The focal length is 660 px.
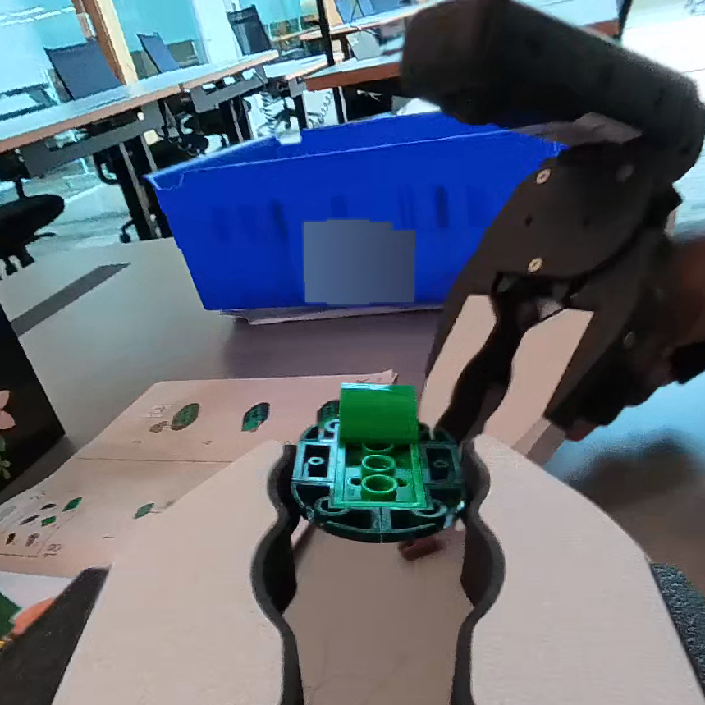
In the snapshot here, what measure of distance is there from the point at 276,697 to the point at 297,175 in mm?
427

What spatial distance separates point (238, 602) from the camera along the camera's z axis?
0.271 feet

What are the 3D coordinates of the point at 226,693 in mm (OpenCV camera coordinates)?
(-14, 39, 69)

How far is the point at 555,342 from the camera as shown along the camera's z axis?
0.24 m

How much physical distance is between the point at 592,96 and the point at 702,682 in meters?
0.21

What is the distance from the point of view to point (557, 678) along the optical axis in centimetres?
6.9

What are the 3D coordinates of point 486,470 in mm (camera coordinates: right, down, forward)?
(24, 21, 112)

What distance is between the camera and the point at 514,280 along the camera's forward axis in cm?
27.7

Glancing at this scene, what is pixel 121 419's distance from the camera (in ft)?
1.41

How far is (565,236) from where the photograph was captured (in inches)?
10.18

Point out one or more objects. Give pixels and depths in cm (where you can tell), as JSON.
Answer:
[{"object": "bright green brick", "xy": [375, 485], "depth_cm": 11.6}, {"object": "blue bin", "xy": [336, 208]}]

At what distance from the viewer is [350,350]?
46.3cm

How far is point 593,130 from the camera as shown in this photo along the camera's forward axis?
0.25 m
